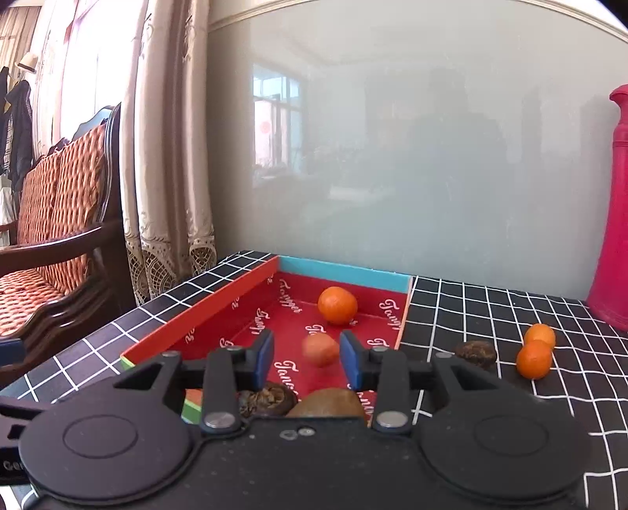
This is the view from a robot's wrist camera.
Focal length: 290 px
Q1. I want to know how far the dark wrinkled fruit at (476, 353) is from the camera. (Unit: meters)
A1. 0.226

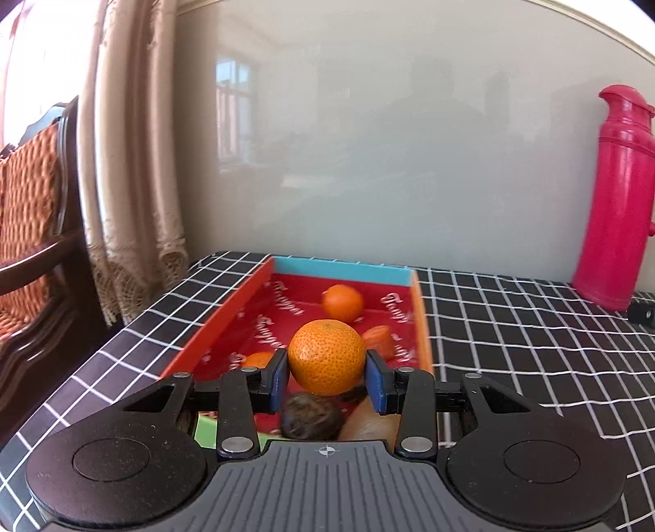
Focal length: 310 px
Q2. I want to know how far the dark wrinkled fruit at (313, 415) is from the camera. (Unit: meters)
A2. 0.185

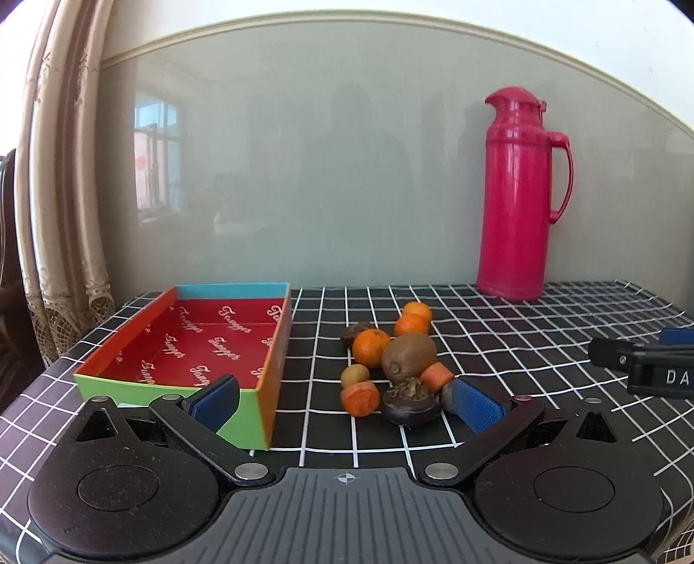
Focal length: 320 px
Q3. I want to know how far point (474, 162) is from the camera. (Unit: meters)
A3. 0.561

